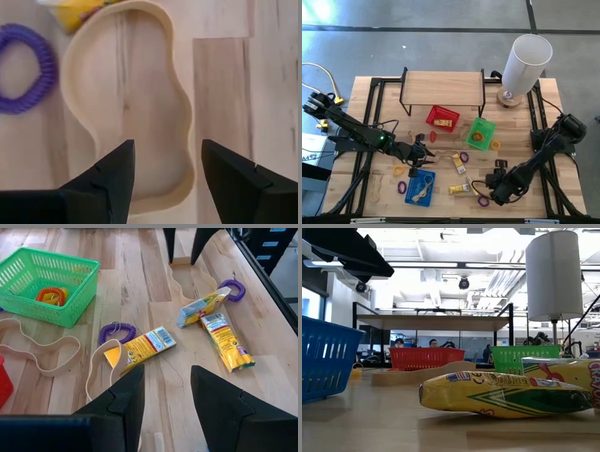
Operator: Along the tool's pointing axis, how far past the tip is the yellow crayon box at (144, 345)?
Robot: 0.163 m
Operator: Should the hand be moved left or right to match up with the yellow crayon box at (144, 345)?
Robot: Left
